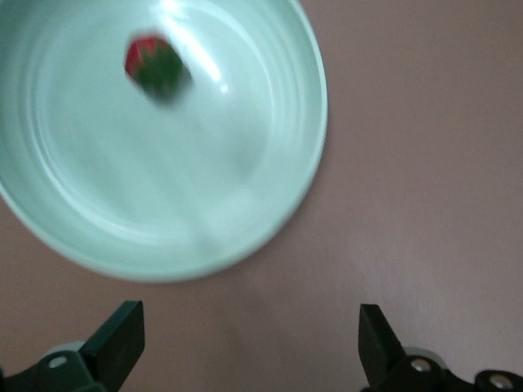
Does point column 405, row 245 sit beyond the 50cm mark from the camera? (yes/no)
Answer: No
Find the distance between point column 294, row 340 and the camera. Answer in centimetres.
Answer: 24.4cm
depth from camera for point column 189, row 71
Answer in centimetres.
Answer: 22.0cm
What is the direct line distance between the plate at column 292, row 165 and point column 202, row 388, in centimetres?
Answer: 16.2cm
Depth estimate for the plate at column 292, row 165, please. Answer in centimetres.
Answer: 21.8cm
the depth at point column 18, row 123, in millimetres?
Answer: 219mm
